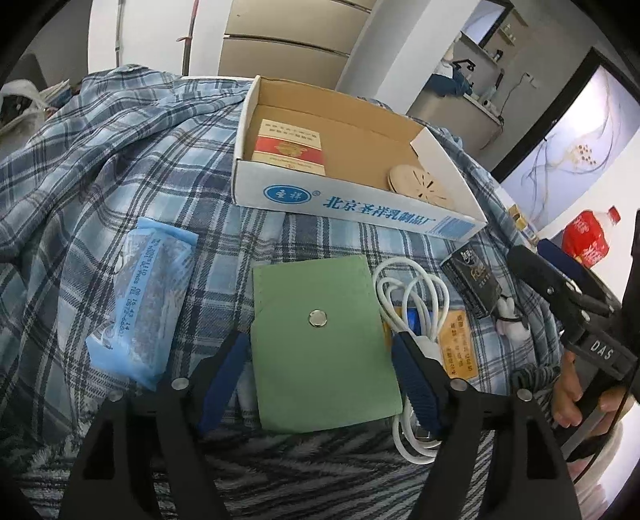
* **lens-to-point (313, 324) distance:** 12.5 cm.
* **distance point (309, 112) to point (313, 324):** 26.4 cm.
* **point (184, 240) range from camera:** 11.6 cm.
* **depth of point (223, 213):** 15.7 cm.
